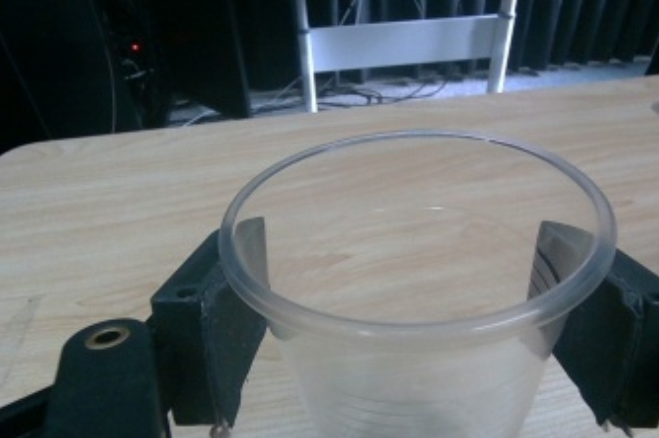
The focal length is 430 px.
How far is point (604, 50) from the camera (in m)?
2.13
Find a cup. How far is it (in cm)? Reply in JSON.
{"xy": [411, 304], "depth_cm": 16.2}
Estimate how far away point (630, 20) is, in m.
2.04
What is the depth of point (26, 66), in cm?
102.6
